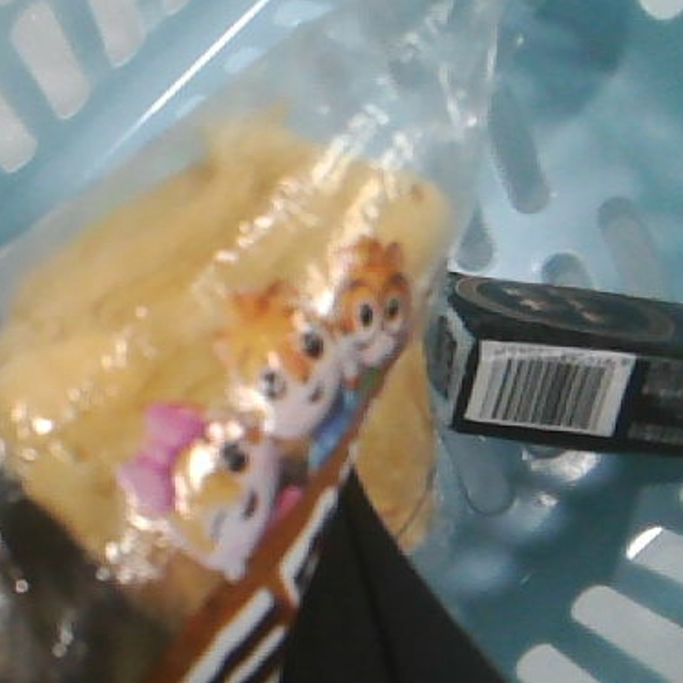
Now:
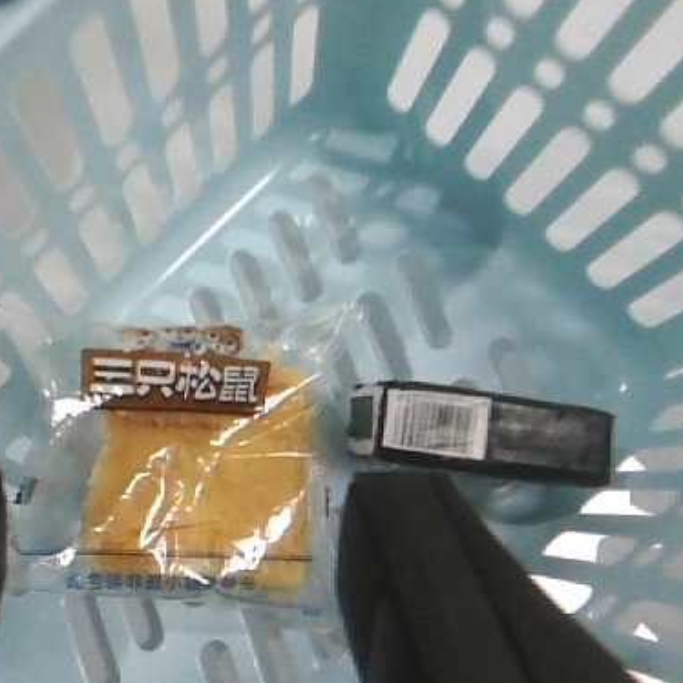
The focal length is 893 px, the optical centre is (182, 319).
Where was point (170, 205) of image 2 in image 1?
[155, 10]
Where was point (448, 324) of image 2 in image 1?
[543, 179]
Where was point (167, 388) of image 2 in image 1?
hidden
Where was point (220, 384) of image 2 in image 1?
hidden
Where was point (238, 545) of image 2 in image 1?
hidden
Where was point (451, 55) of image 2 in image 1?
out of view
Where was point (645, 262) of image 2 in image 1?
out of view
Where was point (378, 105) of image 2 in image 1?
out of view
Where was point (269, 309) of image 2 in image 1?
hidden
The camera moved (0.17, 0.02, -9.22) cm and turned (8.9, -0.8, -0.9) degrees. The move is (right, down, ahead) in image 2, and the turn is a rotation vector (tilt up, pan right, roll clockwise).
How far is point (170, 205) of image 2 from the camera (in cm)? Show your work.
In image 1: (155, 10)
Lens distortion: small
Corrected for the turn = (155, 10) rotated by (-8.9, 0.8, 0.9) degrees = (172, 158)
Disparity in y = 158 - 205 = -47 px
Pixels from centre = 158 - 319 = -161 px
Depth = (focal length * move down - pixels from centre * move ahead) / disparity = (893 * 0.02 - (-161) * (-9.22)) / (-47) = (17.86 - 1484.42) / (-47) = -1466.56 / (-47) = 31.2 cm
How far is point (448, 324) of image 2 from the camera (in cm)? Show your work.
In image 1: (543, 179)
Lens distortion: small
Corrected for the turn = (543, 179) rotated by (-8.9, 0.8, 0.9) degrees = (554, 324)
Disparity in x = 554 - 448 = 106 px
Pixels from centre = 554 - 182 = 372 px
Depth = (focal length * move right - pixels from centre * move ahead) / disparity = (893 * 0.17 - 372 * (-9.22)) / 106 = (151.81 - (-3429.84)) / 106 = 3581.65 / 106 = 33.8 cm
